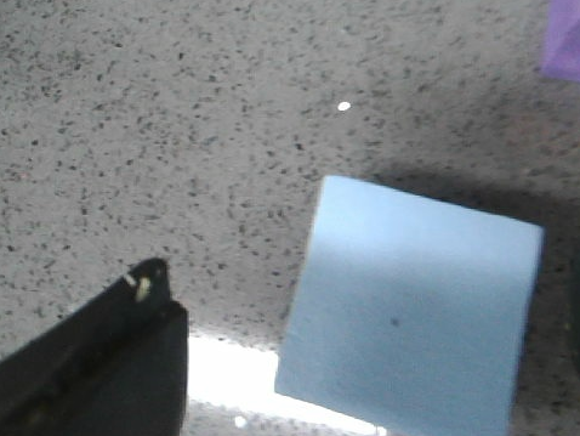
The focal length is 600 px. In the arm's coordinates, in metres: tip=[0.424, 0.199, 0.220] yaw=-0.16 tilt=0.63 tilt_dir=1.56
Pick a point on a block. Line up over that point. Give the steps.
Block: at (413, 307)
Where the gripper would land: (393, 297)
Error right in the picture: about 0.004 m
Error up in the picture: about -0.002 m
Picture right, in the arm's axes = (cos(yaw), sin(yaw)) = (cos(-0.16), sin(-0.16)) = (0.987, -0.159)
Picture up, in the arm's axes = (-sin(yaw), cos(yaw)) = (0.159, 0.987)
Move = error right * picture right + error up * picture up = 0.004 * (0.987, -0.159) + (-0.002) * (0.159, 0.987) = (0.004, -0.003) m
Goal = tip + move = (0.424, 0.199) + (0.004, -0.003) = (0.428, 0.196) m
Length of the move = sqrt(0.004^2 + (-0.003)^2) = 0.005 m
Lined up already (within 0.02 m)? 0.005 < 0.02, so yes
